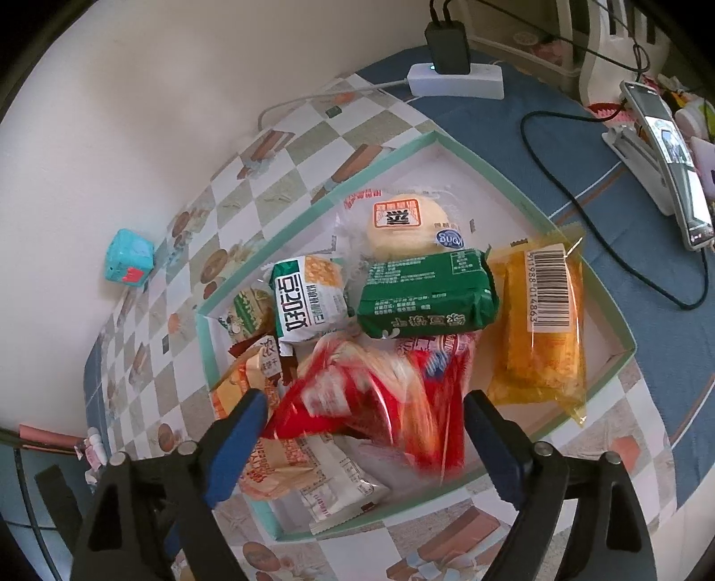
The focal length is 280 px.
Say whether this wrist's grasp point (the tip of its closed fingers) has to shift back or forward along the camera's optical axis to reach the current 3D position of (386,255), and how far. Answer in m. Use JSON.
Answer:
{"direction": "forward", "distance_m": 0.040}

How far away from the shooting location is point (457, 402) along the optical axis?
0.446ft

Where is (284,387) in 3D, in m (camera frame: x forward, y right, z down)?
(0.189, -0.056, 0.052)

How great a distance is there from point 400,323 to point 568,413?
0.107m

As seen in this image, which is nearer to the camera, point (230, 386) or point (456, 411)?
point (456, 411)

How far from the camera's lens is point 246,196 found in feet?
1.038

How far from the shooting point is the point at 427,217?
6.44 inches

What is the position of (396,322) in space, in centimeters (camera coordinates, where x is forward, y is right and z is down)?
(14.6, 1.8, 0.4)

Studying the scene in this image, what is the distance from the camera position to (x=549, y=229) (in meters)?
0.147

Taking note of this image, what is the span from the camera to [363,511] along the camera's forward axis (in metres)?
0.160

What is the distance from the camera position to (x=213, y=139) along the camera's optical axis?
33.1cm

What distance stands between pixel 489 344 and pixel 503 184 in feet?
0.387

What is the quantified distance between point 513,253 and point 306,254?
0.175 m

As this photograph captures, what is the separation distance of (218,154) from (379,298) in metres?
0.421

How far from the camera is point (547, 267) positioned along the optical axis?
0.120 metres

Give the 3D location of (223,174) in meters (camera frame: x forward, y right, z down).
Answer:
(0.356, -0.221, -0.224)

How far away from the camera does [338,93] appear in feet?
0.934

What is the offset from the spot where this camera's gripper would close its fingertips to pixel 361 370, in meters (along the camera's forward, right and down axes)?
(0.004, -0.001, -0.010)

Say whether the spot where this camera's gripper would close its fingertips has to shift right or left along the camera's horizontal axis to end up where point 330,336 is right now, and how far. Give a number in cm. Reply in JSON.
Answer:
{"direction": "left", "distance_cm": 2.1}

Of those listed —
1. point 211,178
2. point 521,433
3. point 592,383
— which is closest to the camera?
point 521,433

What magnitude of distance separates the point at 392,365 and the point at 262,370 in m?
0.091

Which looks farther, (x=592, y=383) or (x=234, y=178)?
(x=234, y=178)

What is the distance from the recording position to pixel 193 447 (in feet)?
0.216

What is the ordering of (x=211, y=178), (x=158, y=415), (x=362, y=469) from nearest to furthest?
(x=362, y=469), (x=158, y=415), (x=211, y=178)

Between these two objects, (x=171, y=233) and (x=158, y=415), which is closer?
(x=158, y=415)

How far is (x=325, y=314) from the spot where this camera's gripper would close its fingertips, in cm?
7.1
